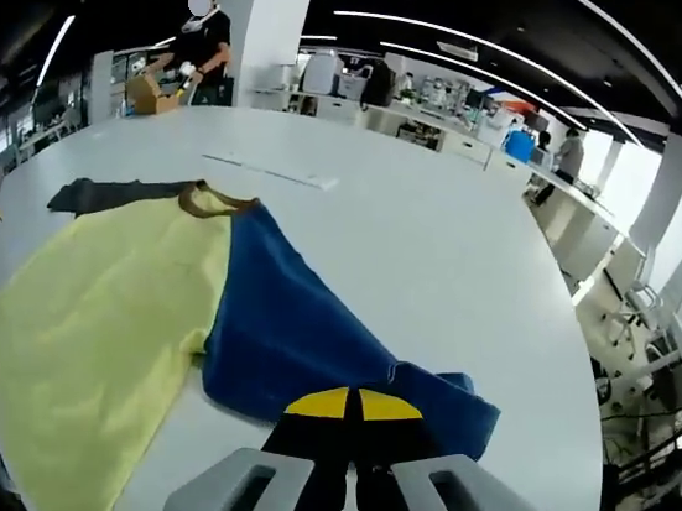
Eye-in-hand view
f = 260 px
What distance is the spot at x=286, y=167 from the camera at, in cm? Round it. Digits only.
45
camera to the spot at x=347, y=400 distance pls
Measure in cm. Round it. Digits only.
9
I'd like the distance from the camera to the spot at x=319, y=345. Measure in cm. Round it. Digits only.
18
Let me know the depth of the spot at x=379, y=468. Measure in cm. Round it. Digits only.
6
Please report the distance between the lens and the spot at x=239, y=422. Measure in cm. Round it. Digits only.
13
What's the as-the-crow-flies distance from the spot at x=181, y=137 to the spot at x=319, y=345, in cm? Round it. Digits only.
70
